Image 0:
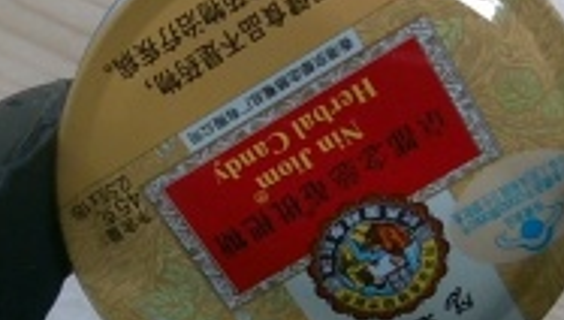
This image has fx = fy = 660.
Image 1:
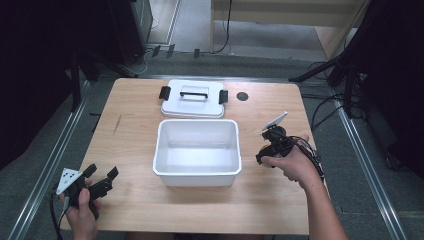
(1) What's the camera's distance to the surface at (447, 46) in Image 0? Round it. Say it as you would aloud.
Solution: seven centimetres
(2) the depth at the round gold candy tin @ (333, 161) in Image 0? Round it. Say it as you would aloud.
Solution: seven centimetres
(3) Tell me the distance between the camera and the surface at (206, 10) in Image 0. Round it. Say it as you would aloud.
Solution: seven centimetres
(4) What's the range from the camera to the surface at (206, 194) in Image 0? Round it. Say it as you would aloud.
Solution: seven centimetres
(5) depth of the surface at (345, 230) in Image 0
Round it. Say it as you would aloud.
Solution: eight centimetres
